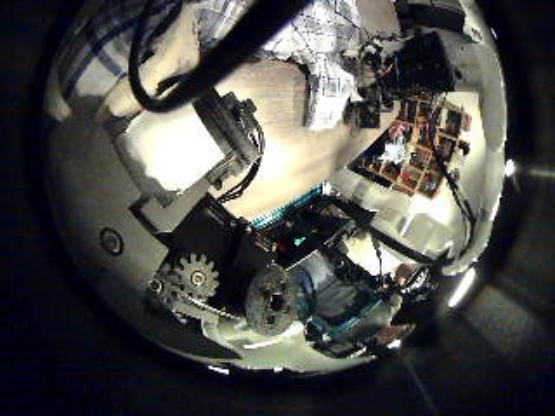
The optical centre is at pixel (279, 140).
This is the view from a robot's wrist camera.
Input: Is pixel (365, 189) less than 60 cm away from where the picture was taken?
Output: yes
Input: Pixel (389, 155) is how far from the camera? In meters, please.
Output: 1.236 m
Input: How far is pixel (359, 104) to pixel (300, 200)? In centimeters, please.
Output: 36.7 cm
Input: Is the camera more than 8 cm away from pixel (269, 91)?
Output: yes
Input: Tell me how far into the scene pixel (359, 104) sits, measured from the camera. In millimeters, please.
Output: 266 mm
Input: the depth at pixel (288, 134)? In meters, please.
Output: 0.220 m
